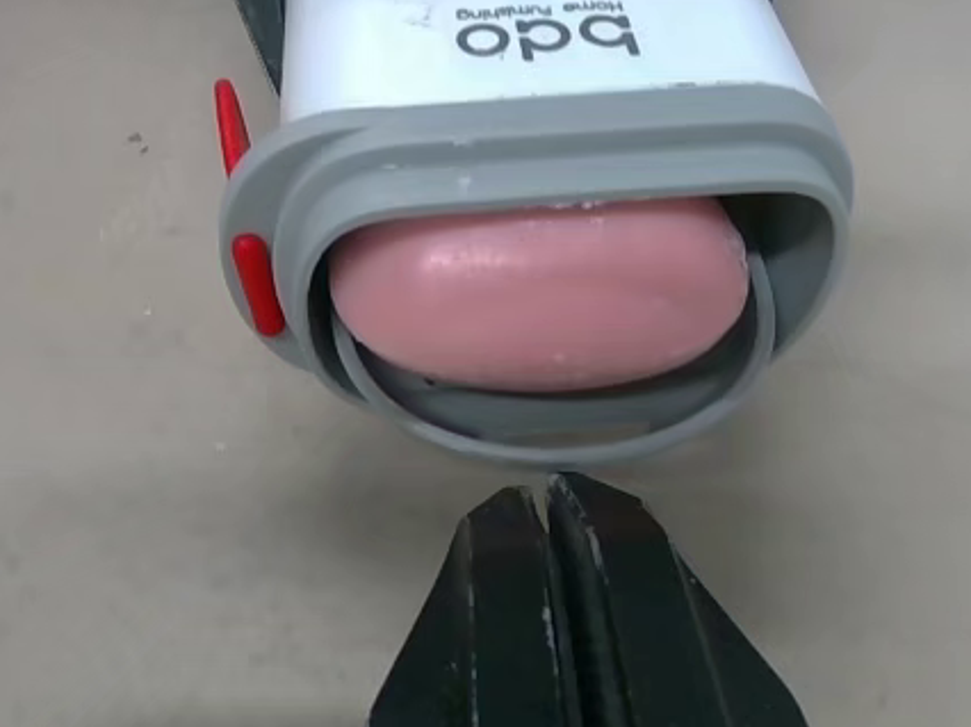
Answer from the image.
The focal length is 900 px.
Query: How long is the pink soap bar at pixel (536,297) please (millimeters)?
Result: ~45 millimeters
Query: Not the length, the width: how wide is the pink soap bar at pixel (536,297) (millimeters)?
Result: ~20 millimeters
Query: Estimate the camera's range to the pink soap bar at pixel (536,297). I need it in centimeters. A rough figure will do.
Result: ~9 centimeters
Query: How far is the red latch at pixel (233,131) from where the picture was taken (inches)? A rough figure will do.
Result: ~5 inches
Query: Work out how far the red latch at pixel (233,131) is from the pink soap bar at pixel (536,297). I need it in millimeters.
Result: ~61 millimeters
